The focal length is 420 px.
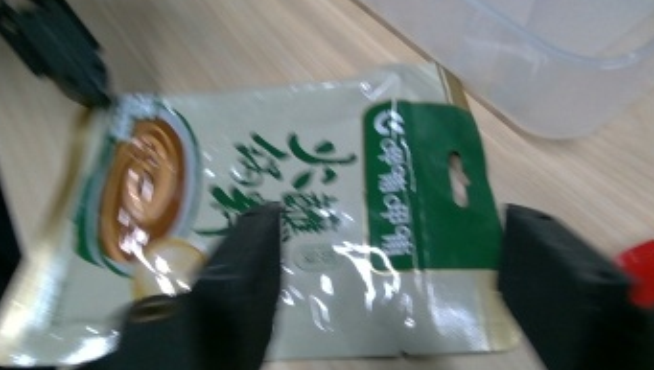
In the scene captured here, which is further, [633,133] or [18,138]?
[18,138]

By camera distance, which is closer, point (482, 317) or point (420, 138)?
point (482, 317)

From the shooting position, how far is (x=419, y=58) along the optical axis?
204 millimetres

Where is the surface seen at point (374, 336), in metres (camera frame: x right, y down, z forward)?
(0.016, 0.051, 0.137)

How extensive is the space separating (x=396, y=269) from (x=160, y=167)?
100 millimetres

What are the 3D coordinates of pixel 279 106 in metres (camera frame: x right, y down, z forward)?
(-0.020, -0.033, 0.178)

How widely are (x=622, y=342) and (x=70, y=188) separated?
0.198 meters

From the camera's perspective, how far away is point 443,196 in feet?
0.511

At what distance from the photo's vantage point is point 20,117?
0.224 m

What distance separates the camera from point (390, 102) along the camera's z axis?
176 millimetres

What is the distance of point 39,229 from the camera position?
0.183 metres

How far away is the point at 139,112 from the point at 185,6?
0.105 m

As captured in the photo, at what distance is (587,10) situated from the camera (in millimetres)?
202

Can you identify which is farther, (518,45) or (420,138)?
(420,138)

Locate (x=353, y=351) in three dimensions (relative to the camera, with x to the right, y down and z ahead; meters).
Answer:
(0.009, 0.055, 0.136)

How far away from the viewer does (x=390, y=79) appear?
18.5 cm

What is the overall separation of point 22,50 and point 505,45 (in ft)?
0.608

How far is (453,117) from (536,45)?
0.049 meters

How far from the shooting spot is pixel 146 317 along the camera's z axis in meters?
0.064

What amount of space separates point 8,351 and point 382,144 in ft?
0.510

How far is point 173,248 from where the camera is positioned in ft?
0.513

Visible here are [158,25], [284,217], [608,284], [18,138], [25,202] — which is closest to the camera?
[608,284]

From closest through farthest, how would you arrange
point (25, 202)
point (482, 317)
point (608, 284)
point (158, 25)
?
point (608, 284), point (482, 317), point (25, 202), point (158, 25)
